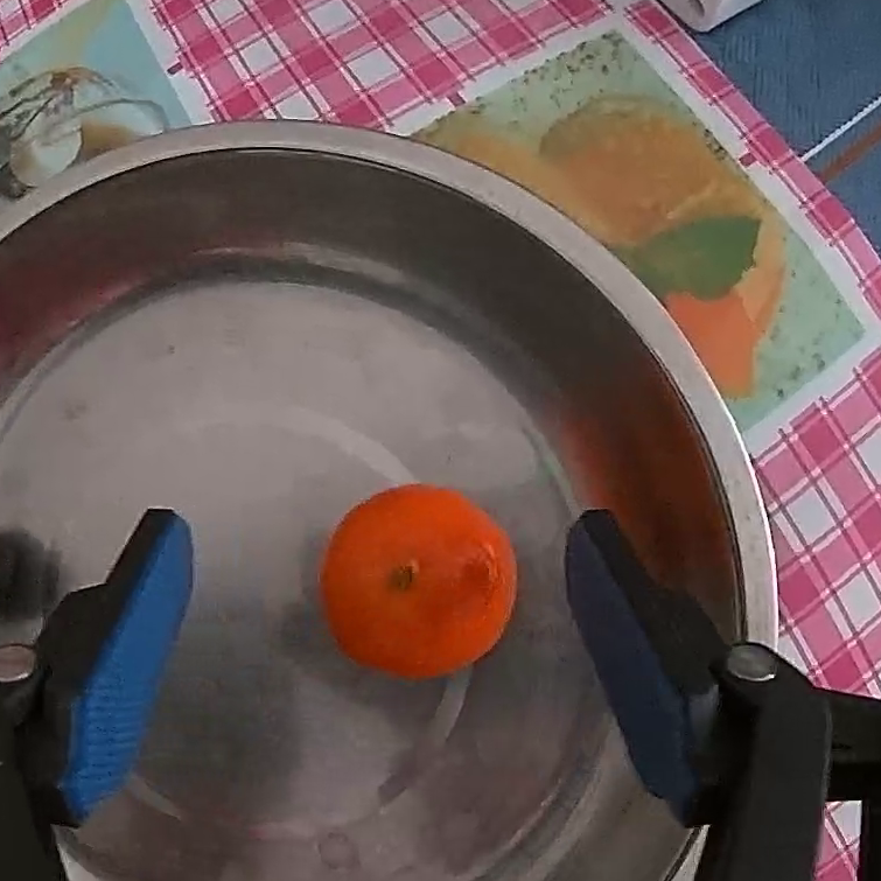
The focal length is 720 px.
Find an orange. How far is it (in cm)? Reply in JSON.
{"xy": [419, 577], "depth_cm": 12.7}
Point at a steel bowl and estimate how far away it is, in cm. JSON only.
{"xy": [250, 329], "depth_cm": 18.2}
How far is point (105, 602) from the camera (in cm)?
8.8
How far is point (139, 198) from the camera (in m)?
0.17
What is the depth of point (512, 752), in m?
0.14
